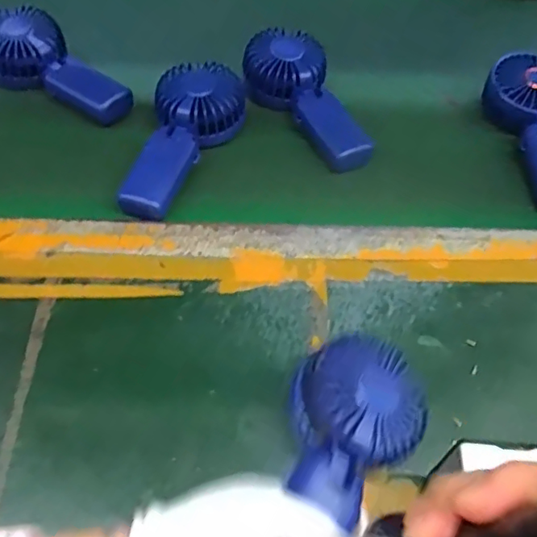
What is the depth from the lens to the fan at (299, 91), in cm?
56.1
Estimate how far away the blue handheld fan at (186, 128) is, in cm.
52.4
